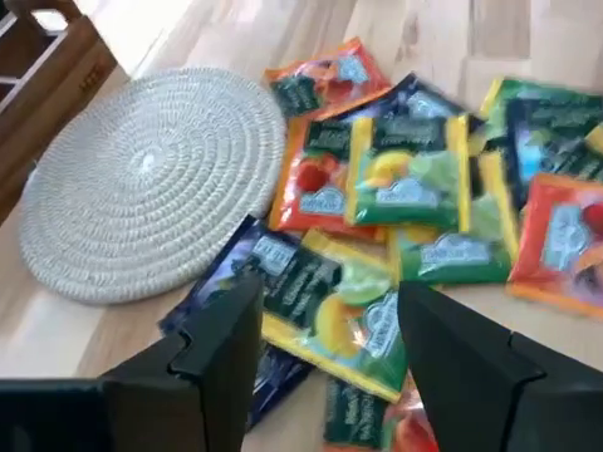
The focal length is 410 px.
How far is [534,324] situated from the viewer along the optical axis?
18.6cm

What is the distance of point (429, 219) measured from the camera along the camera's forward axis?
0.21 metres

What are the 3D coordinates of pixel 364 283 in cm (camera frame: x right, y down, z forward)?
(3.2, 2.9, 20.7)

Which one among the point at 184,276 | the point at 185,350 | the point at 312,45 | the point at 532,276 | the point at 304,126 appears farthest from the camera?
the point at 312,45

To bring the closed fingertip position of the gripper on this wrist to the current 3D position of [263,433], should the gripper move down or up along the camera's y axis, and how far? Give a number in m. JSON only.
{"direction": "down", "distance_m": 0.075}

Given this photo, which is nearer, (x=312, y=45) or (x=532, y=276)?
(x=532, y=276)

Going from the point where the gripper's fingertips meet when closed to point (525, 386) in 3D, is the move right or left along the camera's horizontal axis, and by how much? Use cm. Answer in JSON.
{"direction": "right", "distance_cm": 2.3}

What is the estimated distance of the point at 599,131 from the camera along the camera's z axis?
225 mm

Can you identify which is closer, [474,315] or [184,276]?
[474,315]

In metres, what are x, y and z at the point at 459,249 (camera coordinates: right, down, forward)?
(0.079, 0.012, 0.205)

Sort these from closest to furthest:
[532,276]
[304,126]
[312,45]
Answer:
[532,276] < [304,126] < [312,45]

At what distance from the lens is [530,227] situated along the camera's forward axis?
0.20 metres

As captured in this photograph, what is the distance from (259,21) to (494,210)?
0.27m

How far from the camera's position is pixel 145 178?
0.28 m

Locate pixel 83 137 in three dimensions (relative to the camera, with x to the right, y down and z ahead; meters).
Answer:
(-0.169, -0.069, 0.314)

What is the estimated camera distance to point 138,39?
384mm

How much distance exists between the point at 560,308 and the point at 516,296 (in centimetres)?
1.9

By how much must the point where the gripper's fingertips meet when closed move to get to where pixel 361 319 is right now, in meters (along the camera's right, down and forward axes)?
(0.019, 0.025, 0.087)

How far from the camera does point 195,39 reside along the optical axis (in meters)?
0.37

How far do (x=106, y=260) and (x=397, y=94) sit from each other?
21.5 cm

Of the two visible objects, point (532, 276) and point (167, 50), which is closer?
point (532, 276)

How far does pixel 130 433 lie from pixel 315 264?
0.18m

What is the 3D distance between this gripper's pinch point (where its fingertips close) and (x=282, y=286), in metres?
0.11

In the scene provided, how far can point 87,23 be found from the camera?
12.97 inches

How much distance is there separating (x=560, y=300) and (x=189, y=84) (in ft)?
0.95

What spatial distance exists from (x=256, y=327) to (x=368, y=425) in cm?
10.5

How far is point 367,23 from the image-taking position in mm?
327
